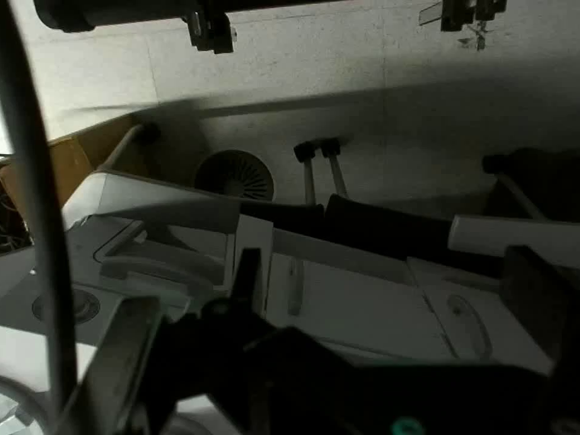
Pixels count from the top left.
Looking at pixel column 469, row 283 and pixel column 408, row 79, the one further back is pixel column 408, row 79.
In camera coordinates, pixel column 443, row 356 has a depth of 53.6 centimeters.
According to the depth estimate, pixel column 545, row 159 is 106.2 centimeters from the camera.
